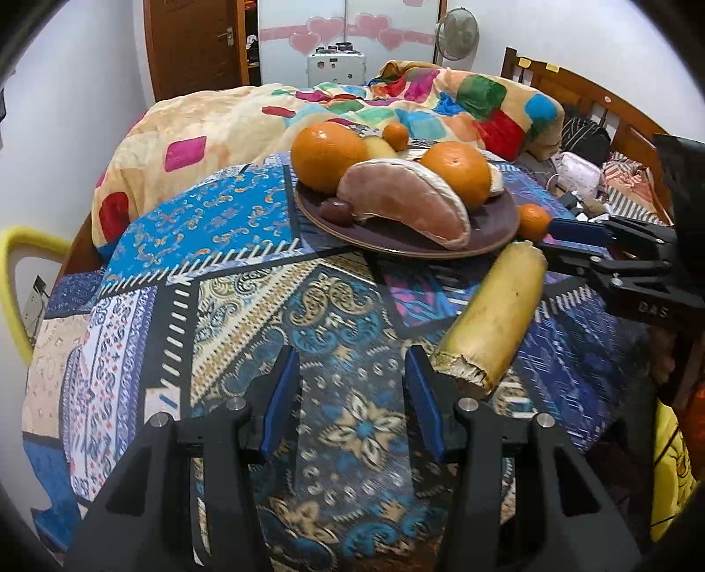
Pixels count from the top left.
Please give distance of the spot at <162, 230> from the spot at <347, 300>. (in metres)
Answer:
0.198 m.
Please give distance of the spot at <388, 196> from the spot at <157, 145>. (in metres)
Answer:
0.562 m.
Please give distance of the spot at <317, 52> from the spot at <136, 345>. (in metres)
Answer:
1.860 m.
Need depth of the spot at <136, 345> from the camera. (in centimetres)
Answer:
13.4 cm.
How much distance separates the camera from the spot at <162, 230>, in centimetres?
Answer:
21.2 cm.
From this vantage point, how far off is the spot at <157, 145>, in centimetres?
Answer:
41.3 cm.
